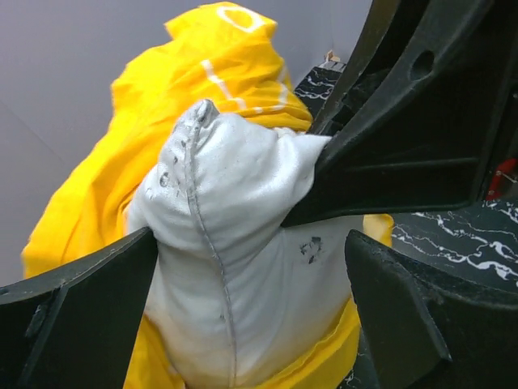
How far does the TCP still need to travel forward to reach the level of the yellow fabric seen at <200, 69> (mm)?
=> 129 mm along the approach axis.
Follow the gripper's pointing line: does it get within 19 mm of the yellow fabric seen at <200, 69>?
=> No.
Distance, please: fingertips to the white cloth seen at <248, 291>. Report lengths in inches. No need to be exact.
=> Around 1 in, I'd say.
